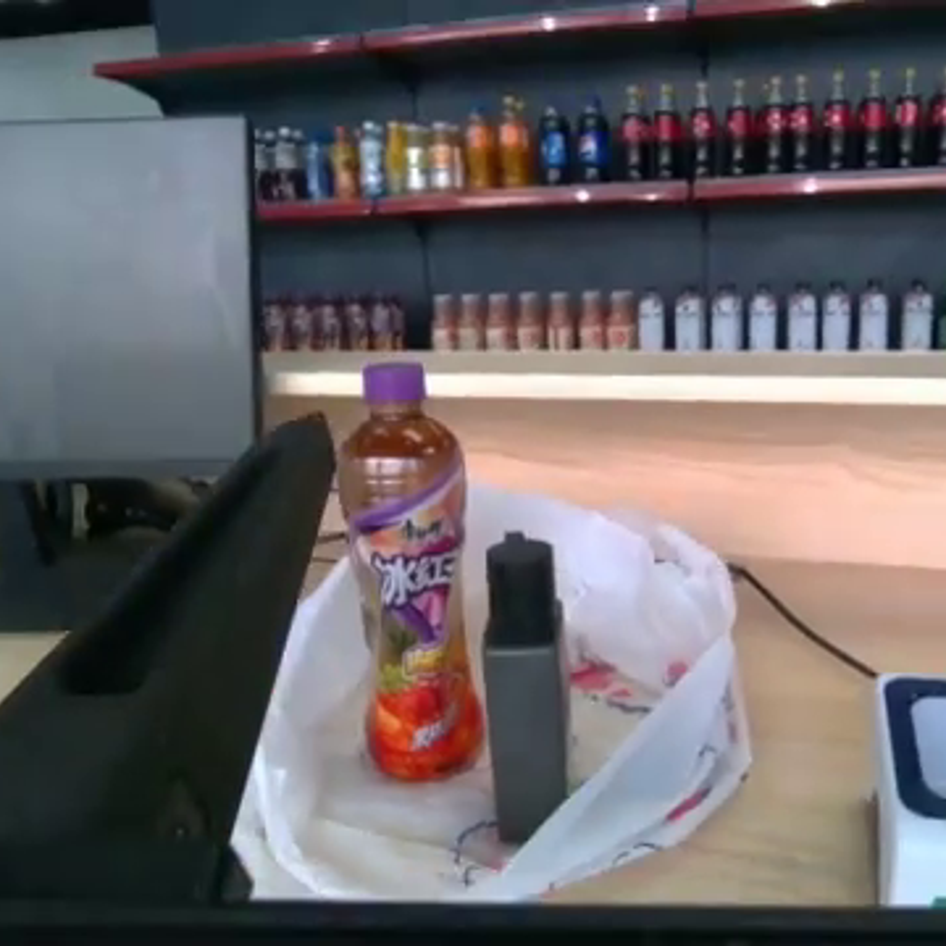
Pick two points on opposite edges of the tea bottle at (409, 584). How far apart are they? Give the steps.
True span ≈ 21.2 cm
Edge pixels: (394, 362), (423, 782)
Span in the image = √((423 − 394)² + (782 − 362)²) = 421 px
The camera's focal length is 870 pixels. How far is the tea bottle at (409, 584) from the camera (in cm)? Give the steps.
Distance from the camera = focal length × true span ÷ span in the image = 870 × 21.2 ÷ 421 = 43.8 cm
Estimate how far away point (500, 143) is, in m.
1.829
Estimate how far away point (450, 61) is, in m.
1.793
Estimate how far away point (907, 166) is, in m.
1.632
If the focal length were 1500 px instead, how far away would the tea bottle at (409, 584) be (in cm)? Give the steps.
Distance from the camera = focal length × true span ÷ span in the image = 1500 × 21.2 ÷ 421 = 75.5 cm
